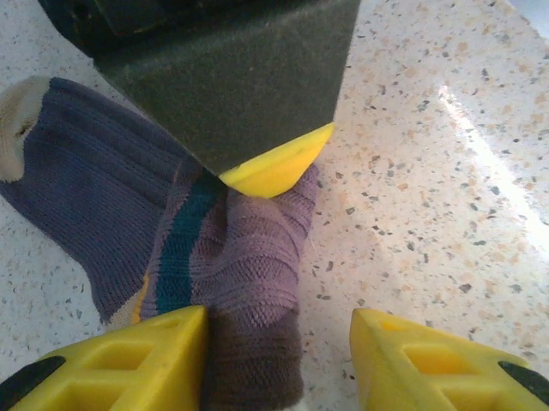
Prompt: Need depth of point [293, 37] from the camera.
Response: 6.9 cm.

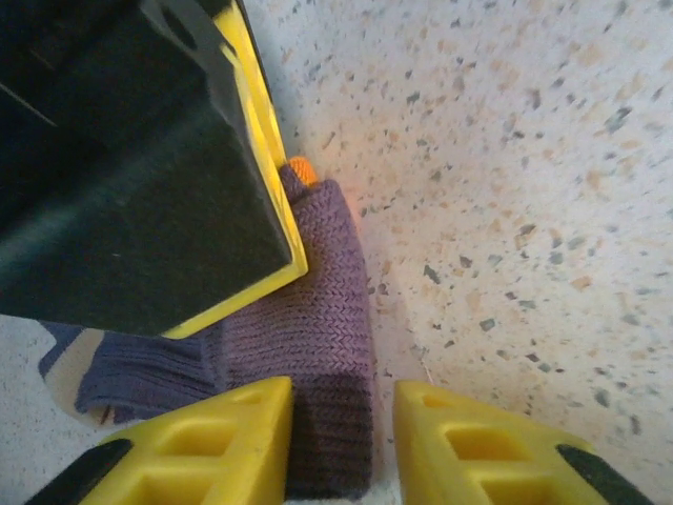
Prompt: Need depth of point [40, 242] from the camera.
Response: 6.2 cm.

